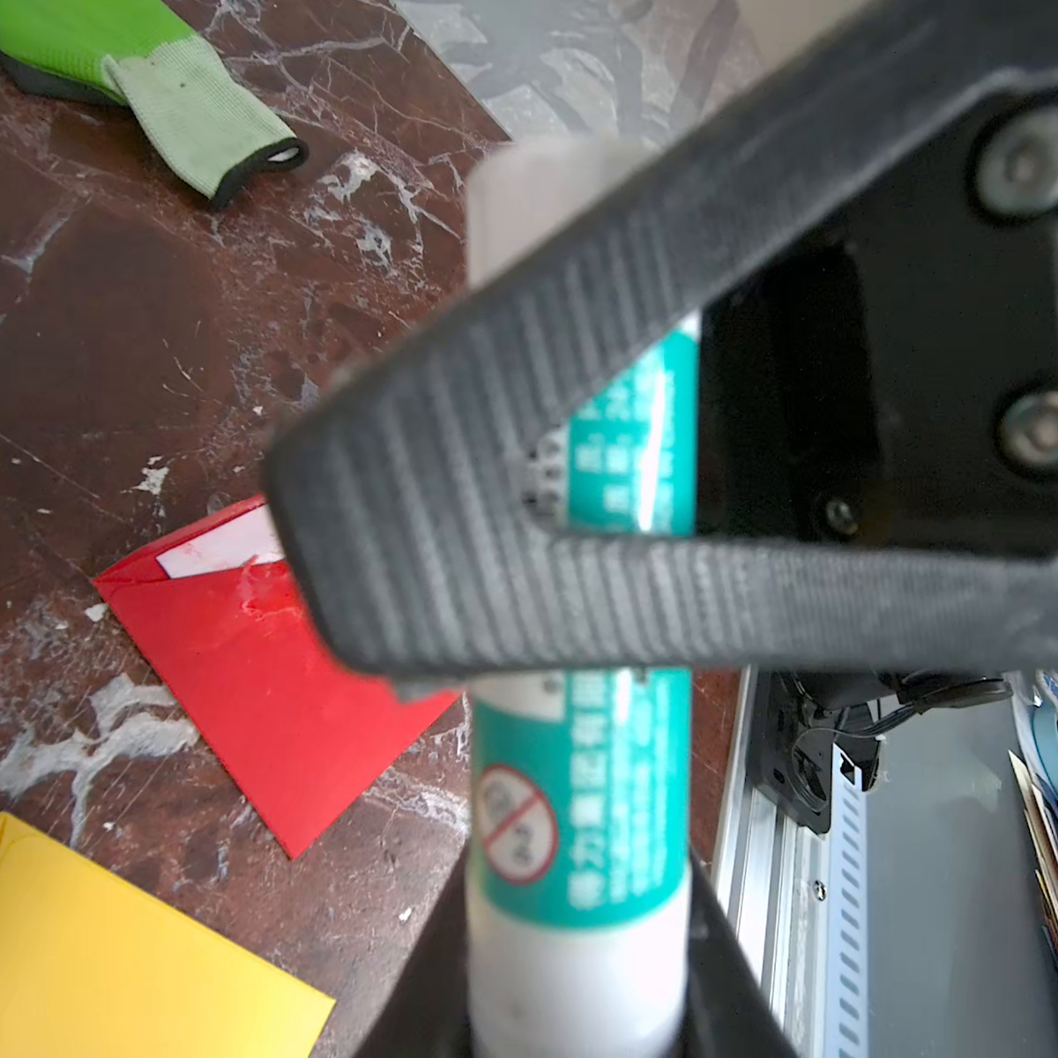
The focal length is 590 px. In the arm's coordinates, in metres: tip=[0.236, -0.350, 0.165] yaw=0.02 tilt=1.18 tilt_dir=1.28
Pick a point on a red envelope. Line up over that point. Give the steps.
Red envelope: pixel (309, 729)
Spot straight below the gripper: (301, 915)
Gap right in the picture: about -0.012 m
Gap up in the picture: about 0.054 m
Picture right, in the arm's axes = (cos(yaw), sin(yaw)) = (cos(0.02), sin(0.02)) = (1.000, 0.020)
Picture up, in the arm's axes = (-sin(yaw), cos(yaw)) = (-0.020, 1.000)
Move = gap right * picture right + gap up * picture up = -0.012 * (1.000, 0.020) + 0.054 * (-0.020, 1.000) = (-0.013, 0.054) m
New position = tip + move = (0.236, -0.350) + (-0.013, 0.054) = (0.223, -0.296) m
Distance to move = sqrt((-0.013)^2 + 0.054^2) = 0.056 m
Lined up before moving (within 0.02 m)? 0.056 >= 0.02, so no
